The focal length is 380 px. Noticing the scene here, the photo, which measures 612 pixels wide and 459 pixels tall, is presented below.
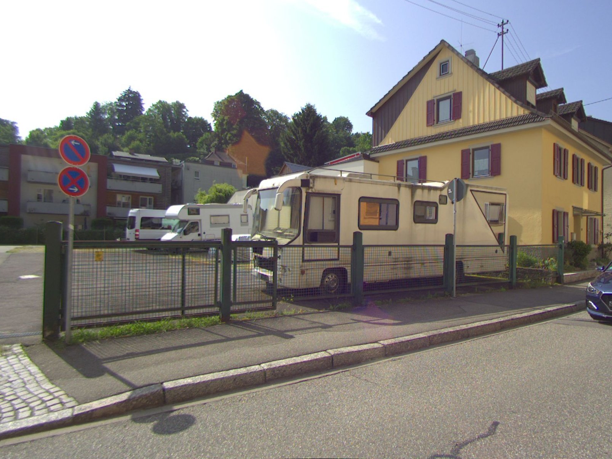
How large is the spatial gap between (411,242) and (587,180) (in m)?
16.5

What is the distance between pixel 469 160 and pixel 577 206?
6.45 meters

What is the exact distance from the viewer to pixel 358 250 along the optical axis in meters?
8.35

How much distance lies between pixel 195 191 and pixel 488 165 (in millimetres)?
46075

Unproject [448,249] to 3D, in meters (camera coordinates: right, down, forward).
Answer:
(3.73, 0.51, 9.65)

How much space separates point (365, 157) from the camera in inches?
783

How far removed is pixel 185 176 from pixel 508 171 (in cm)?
4688

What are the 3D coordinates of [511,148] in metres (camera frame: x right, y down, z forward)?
(8.52, -3.20, 15.18)

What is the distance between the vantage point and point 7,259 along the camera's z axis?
17159mm

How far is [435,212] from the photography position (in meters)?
11.1

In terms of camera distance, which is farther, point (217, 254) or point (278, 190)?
point (278, 190)

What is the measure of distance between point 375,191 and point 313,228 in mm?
2131

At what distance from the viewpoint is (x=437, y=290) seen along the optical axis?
10.3 metres

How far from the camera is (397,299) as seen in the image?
884 cm

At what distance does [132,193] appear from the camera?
47274 mm

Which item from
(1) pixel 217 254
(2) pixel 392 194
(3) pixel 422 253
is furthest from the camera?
(3) pixel 422 253

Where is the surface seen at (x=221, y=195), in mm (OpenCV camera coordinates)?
(-9631, -3787, 43863)

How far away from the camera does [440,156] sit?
17655 millimetres

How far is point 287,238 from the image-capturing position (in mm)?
8625

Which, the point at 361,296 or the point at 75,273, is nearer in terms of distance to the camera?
the point at 361,296

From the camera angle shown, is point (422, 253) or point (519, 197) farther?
point (519, 197)

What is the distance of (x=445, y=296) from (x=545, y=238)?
8487 mm

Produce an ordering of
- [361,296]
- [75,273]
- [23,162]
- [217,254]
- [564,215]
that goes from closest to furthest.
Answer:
[217,254] → [361,296] → [75,273] → [564,215] → [23,162]
